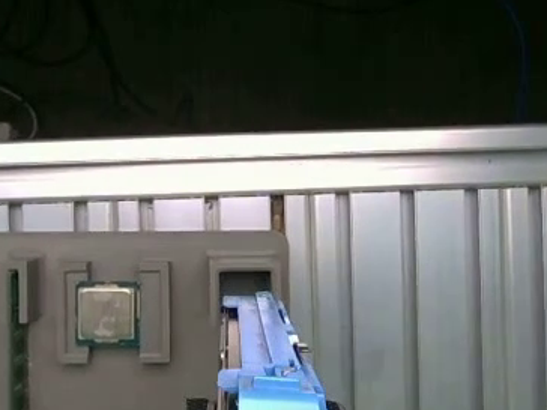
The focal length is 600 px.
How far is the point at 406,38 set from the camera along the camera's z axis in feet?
4.035

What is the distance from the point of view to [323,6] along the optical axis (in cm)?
121.0

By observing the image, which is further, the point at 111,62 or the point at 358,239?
the point at 111,62

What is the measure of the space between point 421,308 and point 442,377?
4.5 centimetres

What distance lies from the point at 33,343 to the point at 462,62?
3.639 ft

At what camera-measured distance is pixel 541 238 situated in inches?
15.03

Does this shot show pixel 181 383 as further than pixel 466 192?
No

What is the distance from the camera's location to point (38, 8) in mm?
1157

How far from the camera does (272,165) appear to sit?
1.198 ft

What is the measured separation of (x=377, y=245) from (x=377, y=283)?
2.3cm

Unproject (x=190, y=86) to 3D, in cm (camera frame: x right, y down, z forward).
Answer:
(-16.9, -23.9, 118.6)

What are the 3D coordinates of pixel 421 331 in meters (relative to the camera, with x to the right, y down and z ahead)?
(0.091, 0.078, 0.375)

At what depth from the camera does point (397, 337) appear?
37.4cm

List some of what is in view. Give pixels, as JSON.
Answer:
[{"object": "flat silver blue-railed disk", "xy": [265, 347]}]

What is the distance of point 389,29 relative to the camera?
4.022ft

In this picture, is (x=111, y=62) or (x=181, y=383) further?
(x=111, y=62)

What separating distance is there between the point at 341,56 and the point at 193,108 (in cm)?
32.1

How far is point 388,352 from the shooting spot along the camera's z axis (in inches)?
14.72
